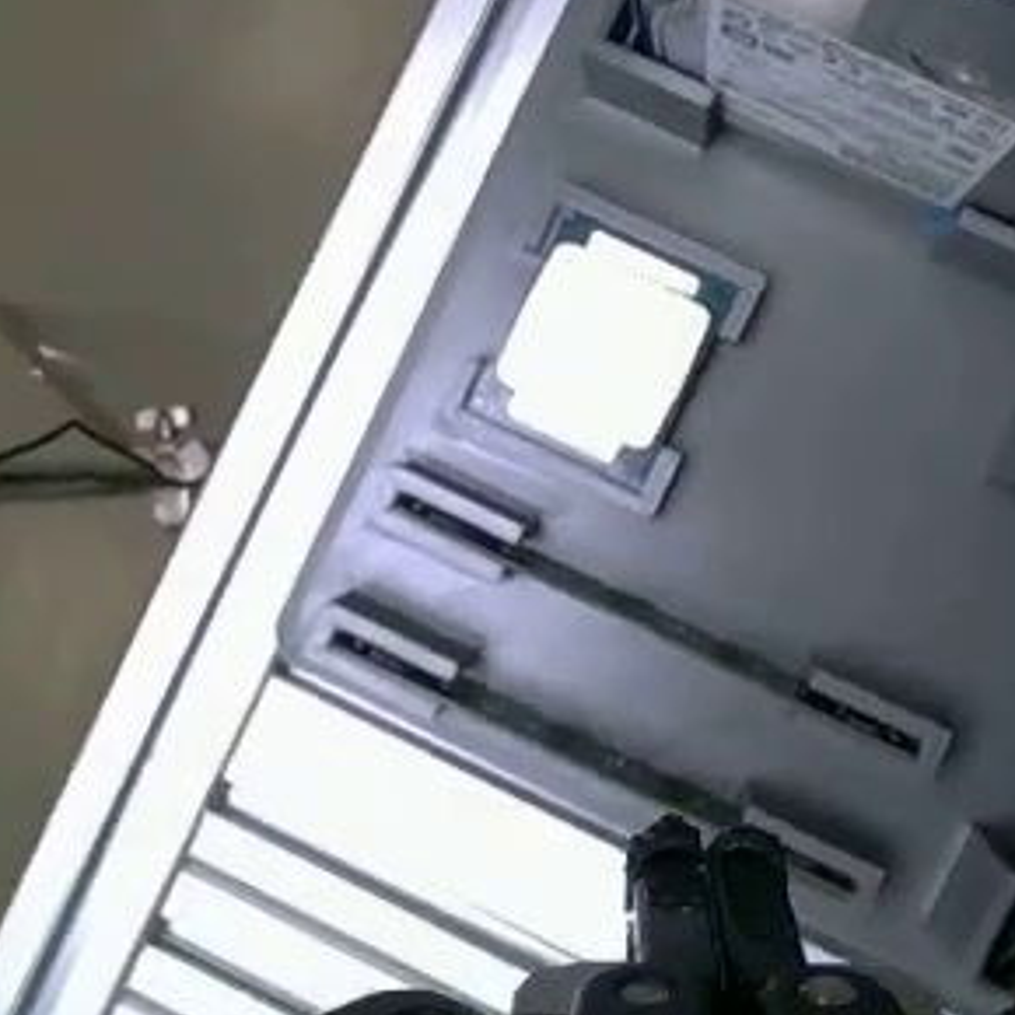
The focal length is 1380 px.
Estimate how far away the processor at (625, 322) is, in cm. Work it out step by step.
Physical size ≈ 5.9 cm
Opposite edges: (561, 452), (670, 233)
Size in the image = √((670 − 561)² + (452 − 233)²) = 245 px
Depth = focal length × physical size ÷ size in the image = 1380 × 5.9 ÷ 245 = 33.2 cm
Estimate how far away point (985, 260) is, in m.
0.32
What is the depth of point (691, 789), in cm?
34.0
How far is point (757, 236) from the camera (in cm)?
33.9
